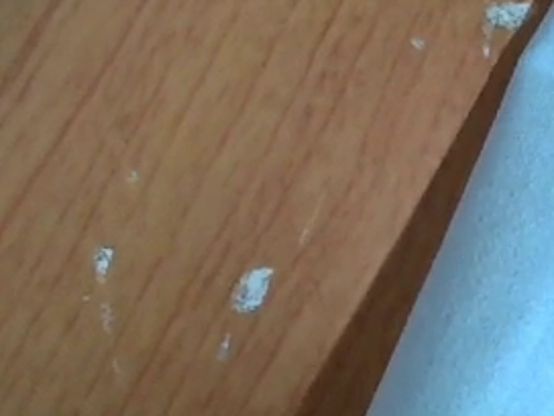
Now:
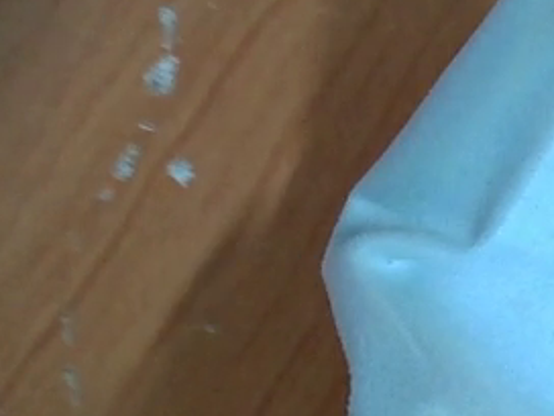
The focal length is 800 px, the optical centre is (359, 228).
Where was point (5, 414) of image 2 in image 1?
out of view
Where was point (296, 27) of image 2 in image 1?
out of view
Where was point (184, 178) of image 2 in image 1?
out of view
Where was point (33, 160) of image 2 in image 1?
out of view
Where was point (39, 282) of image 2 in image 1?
out of view
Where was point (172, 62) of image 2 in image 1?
out of view
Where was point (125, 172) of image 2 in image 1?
out of view
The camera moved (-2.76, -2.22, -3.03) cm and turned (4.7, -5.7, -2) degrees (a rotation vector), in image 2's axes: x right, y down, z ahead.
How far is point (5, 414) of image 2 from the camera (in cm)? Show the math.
Match in image 1: out of view, so can't triangulate
Depth ≈ 12.6 cm
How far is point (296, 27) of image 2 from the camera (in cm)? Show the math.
Match in image 1: out of view, so can't triangulate
Depth ≈ 13.5 cm
